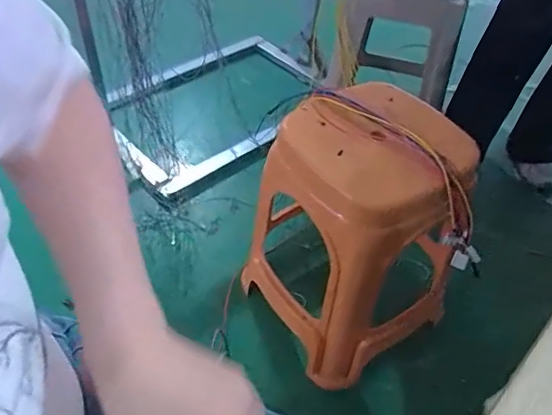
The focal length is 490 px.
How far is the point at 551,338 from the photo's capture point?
10.60 inches

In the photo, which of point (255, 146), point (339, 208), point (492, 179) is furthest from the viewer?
point (492, 179)

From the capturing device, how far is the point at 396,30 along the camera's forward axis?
1179mm

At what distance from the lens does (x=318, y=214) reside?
0.740 meters

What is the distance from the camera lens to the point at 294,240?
1.188 m

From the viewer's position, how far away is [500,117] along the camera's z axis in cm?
154.6

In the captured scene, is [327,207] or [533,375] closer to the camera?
[533,375]

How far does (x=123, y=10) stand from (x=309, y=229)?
613mm

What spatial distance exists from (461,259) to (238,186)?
63.8 centimetres

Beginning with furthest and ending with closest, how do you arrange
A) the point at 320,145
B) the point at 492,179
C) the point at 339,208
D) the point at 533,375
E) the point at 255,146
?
the point at 492,179
the point at 255,146
the point at 320,145
the point at 339,208
the point at 533,375

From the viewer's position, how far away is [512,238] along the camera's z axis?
1.257 m

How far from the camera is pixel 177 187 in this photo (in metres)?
1.252

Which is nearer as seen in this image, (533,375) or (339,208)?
(533,375)

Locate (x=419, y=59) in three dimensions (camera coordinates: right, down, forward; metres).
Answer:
(0.398, -0.410, 1.345)

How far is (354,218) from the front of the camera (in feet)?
2.284

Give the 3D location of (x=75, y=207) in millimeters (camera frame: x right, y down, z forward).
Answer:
(-131, 0, 317)

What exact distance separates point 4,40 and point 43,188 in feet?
0.320

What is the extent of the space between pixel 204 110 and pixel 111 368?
4.008 feet

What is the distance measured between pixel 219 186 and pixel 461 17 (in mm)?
693

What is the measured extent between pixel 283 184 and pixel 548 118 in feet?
3.300

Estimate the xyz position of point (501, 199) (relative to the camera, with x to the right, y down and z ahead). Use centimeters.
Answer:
(62.1, -2.1, 133.8)

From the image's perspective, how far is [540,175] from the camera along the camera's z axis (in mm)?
1347

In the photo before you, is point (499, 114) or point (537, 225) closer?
point (537, 225)
